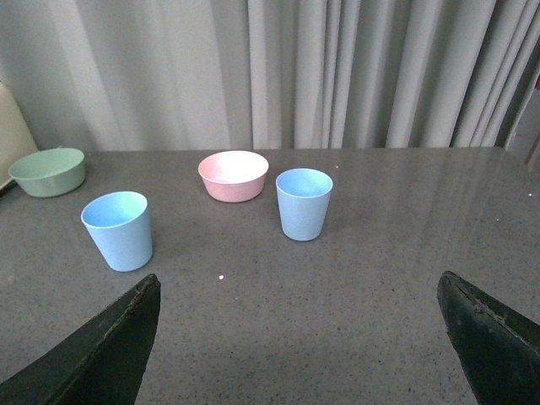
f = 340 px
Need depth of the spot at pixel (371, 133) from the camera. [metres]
0.754 m.
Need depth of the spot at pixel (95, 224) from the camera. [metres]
0.410 m.
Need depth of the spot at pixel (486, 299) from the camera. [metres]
0.084 m.
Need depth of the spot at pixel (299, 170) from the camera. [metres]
0.486 m.
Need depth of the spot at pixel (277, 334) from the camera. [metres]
0.350 m.
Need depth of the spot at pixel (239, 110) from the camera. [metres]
0.702 m.
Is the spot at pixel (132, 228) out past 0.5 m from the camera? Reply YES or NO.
NO.
